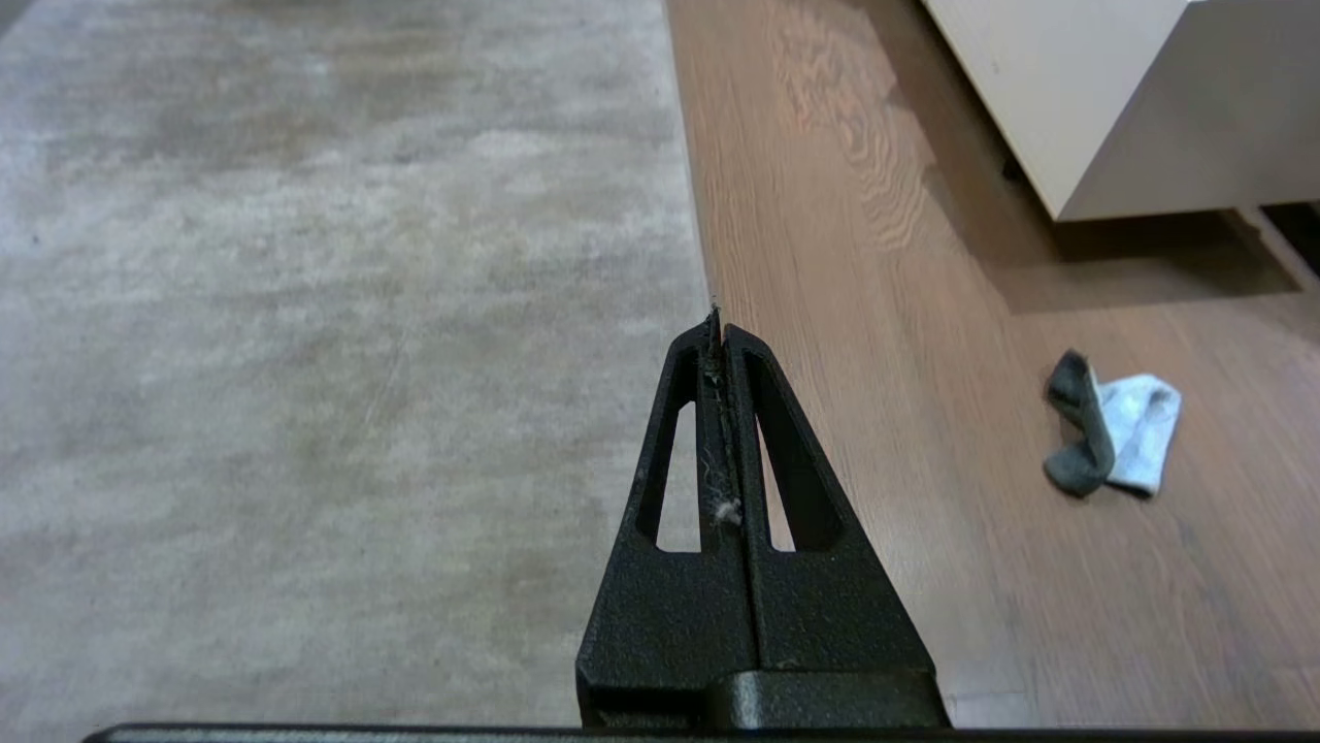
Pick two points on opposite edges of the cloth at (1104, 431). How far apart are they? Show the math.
Actual span ≈ 14.4 cm
Edge pixels: (1087, 495), (1118, 380)
Apparent span = √((1118 − 1087)² + (495 − 380)²) = 119 px
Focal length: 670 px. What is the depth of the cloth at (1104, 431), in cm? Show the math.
Depth = focal length × actual span ÷ apparent span = 670 × 14.4 ÷ 119 = 81.1 cm
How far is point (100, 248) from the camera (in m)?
1.050
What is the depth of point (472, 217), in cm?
107.1
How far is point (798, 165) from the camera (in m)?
1.130
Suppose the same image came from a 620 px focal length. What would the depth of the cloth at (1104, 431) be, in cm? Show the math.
Depth = focal length × actual span ÷ apparent span = 620 × 14.4 ÷ 119 = 75.0 cm
